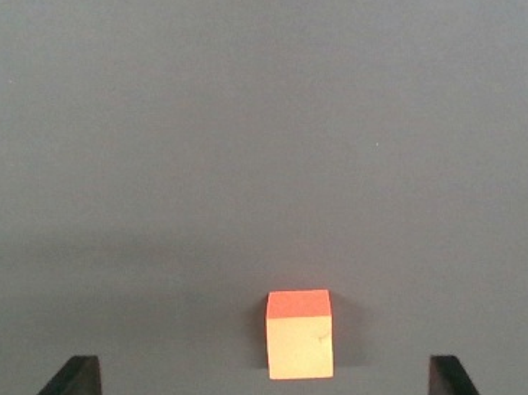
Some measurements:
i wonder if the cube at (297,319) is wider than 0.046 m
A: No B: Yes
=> B: Yes
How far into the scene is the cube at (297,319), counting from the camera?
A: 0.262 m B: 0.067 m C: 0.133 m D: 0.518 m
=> D: 0.518 m
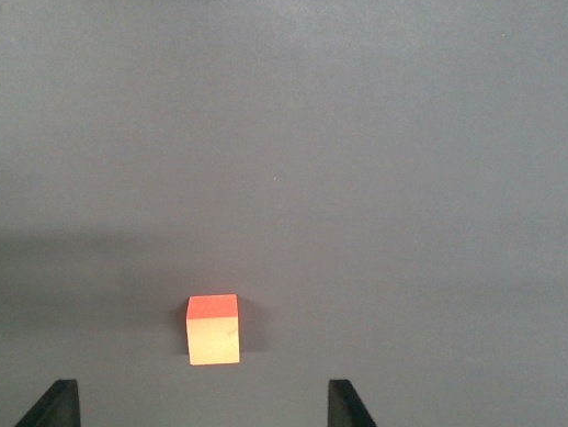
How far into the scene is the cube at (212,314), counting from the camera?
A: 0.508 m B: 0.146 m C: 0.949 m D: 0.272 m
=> A: 0.508 m
